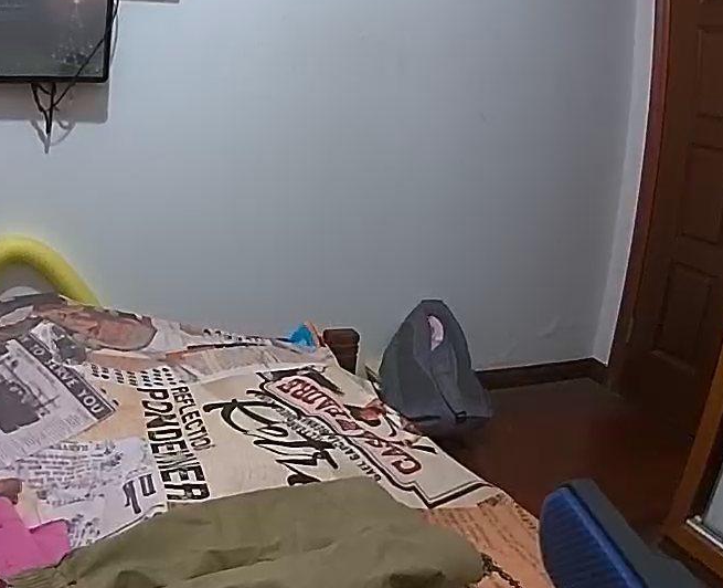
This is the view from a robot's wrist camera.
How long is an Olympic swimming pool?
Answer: 50 metres
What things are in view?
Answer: A bed with a printed cover, olive green fabric, a grey bag, a wall-mounted screen, a yellow curved object, a blue object and a brown door.
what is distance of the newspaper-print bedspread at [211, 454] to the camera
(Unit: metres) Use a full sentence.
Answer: From where the picture was taken, the newspaper-print bedspread at [211, 454] is about 0.696 metres away.
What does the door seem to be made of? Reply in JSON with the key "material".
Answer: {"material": "wood"}
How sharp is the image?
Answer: Somewhat soft and grainy
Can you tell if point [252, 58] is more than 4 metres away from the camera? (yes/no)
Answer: No
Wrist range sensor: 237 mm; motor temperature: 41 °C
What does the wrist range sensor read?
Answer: The wrist range sensor reads 237 mm.
